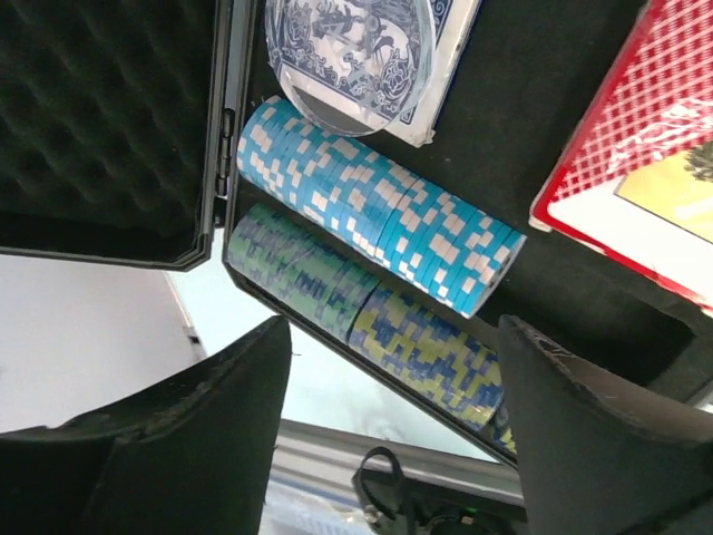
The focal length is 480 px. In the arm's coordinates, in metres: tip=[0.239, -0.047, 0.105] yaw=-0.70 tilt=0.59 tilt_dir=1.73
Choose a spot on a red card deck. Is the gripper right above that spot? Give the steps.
Red card deck: at (703, 167)
Going straight down, the gripper lands at: (428, 285)
Offset right in the image ≈ 0.072 m
Offset up in the image ≈ 0.051 m
Image right, in the arm's axes = (cos(yaw), sin(yaw)) = (cos(-0.70), sin(-0.70)) = (0.765, -0.644)
Image up, in the arm's axes = (-sin(yaw), cos(yaw)) = (0.644, 0.765)
Move = offset right · image right + offset up · image up = 0.072 · (0.765, -0.644) + 0.051 · (0.644, 0.765) = (0.088, -0.007) m
Goal = tip + move = (0.239, -0.047) + (0.088, -0.007) = (0.327, -0.054) m
Distance to move = √(0.088² + (-0.007)²) = 0.088 m
Lined up (within 0.02 m)? 0.088 ≥ 0.02, so no
